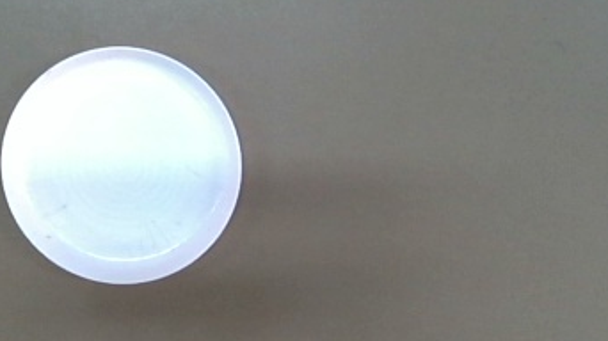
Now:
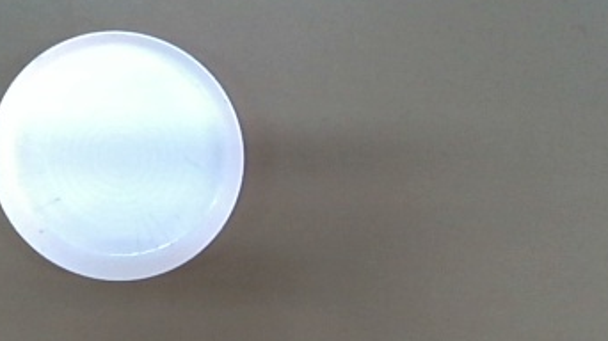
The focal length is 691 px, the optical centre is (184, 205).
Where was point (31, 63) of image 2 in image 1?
[40, 76]
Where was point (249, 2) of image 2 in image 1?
[247, 20]
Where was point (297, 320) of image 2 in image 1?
[294, 323]
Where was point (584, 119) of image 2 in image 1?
[564, 130]
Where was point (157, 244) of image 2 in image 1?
[160, 249]
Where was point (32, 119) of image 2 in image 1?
[42, 130]
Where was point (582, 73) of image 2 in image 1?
[561, 86]
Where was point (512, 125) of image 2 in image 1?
[497, 135]
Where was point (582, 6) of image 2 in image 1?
[559, 23]
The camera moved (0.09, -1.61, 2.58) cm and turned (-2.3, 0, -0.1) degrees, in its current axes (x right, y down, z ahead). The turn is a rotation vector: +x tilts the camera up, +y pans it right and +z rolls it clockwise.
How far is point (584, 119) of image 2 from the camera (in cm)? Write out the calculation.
Match in image 1: (564, 130)
Lens distortion: small
Without the rotation = (564, 130) rotated by (2.3, 0, 0.1) degrees = (566, 102)
Parallax in x = 566 − 584 = -18 px
Pixels from centre = 566 − 184 = 382 px
Depth = (focal length × move right − pixels from centre × move ahead) / parallax = (691 × 0.09 − 382 × 2.58) / (-18) = (62.19 − 985.56) / (-18) = -923.37 / (-18) = 51.3 cm
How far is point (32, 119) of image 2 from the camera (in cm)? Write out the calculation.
Match in image 1: (42, 130)
Lens distortion: small
Without the rotation = (42, 130) rotated by (2.3, 0, 0.1) degrees = (41, 102)
Parallax in y = 102 − 119 = -17 px
Pixels from centre = 102 − 205 = -103 px
Depth = (focal length × move down − pixels from centre × move ahead) / parallax = (691 × (-1.61) − (-103) × 2.58) / (-17) = (-1112.51 − (-265.74)) / (-17) = -846.77 / (-17) = 49.8 cm
